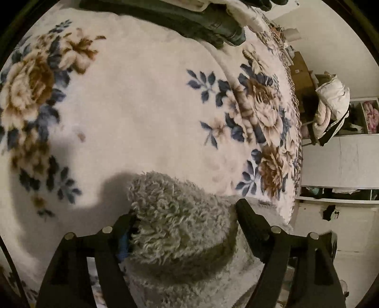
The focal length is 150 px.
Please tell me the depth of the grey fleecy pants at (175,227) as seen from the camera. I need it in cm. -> 8.7 cm
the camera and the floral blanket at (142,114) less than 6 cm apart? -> no
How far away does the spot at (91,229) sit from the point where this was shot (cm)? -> 10.6 cm
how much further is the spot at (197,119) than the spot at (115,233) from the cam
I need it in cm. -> 10.9 cm
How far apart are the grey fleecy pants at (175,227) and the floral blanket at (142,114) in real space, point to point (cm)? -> 11.4 cm
